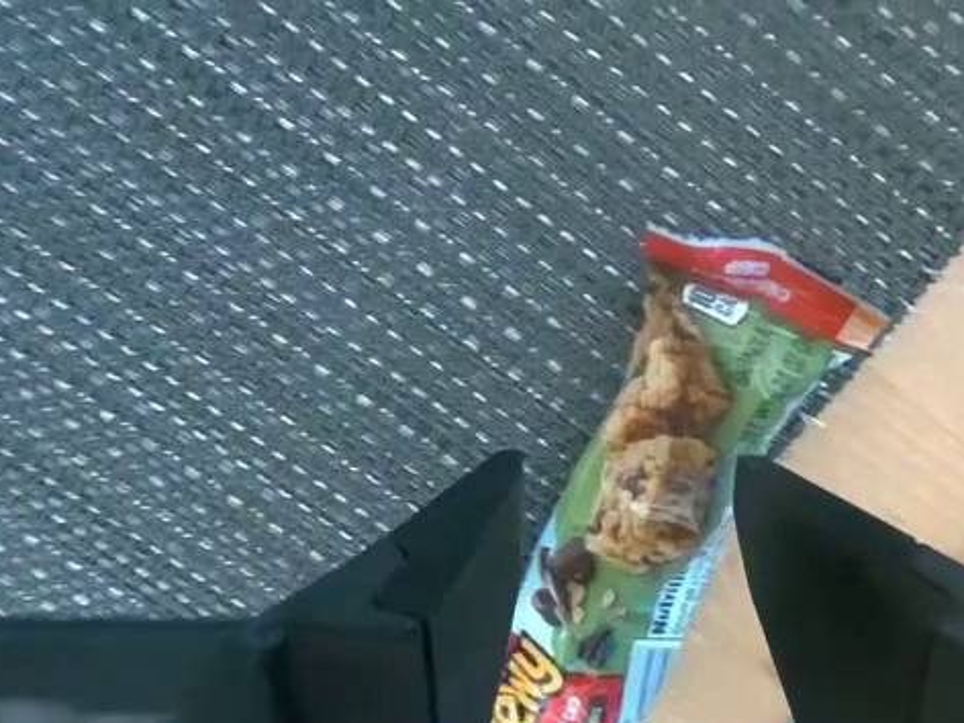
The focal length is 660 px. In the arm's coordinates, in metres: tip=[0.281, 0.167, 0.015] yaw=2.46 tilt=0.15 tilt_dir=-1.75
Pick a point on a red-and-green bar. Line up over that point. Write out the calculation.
Red-and-green bar: at (681, 442)
Where the gripper would land: (634, 454)
Error right in the image ≈ 0.008 m
Error up in the image ≈ 0.003 m
Image right, in the arm's axes = (cos(yaw), sin(yaw)) = (cos(2.46), sin(2.46)) = (-0.777, 0.630)
Image up, in the arm's axes = (-sin(yaw), cos(yaw)) = (-0.630, -0.777)
Move = error right × image right + error up × image up = 0.008 × (-0.777, 0.630) + 0.003 × (-0.630, -0.777) = (-0.008, 0.003) m
Goal = tip + move = (0.281, 0.167) + (-0.008, 0.003) = (0.273, 0.170) m
Distance to move = √((-0.008)² + 0.003²) = 0.009 m
Lined up before moving (within 0.02 m)? 0.009 < 0.02, so yes
